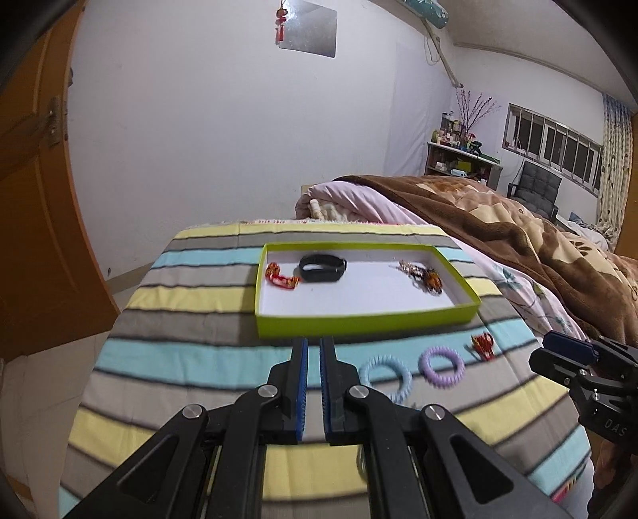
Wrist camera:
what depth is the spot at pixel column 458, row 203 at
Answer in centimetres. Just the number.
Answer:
79.3
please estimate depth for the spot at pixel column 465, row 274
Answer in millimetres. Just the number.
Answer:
372
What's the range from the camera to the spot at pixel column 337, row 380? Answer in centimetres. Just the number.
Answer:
8.6
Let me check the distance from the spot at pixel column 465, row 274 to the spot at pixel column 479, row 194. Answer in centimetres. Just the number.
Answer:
66.6
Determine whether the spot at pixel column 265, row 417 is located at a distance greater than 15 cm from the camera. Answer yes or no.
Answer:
No
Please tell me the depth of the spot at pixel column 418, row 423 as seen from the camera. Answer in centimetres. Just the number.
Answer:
6.3
